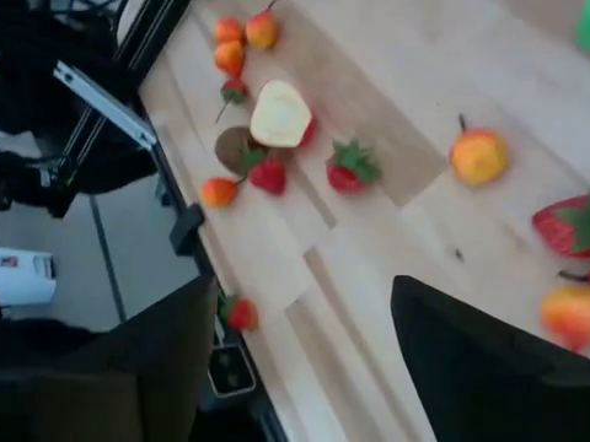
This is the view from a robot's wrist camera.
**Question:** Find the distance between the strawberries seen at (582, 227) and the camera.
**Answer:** Roughly 20.0 centimetres.

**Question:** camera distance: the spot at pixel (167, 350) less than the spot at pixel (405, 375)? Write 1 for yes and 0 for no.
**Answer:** 1

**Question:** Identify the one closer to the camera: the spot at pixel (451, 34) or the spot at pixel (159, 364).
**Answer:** The spot at pixel (159, 364).

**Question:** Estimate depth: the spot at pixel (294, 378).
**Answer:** Roughly 32.8 centimetres.

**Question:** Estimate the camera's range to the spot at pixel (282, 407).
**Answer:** Roughly 33.2 centimetres.

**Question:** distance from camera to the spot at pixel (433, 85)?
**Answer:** Roughly 28.8 centimetres.

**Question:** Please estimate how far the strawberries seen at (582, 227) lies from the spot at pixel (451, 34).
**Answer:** Roughly 15.9 centimetres.

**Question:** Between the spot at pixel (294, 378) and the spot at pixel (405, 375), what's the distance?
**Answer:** Roughly 9.6 centimetres.

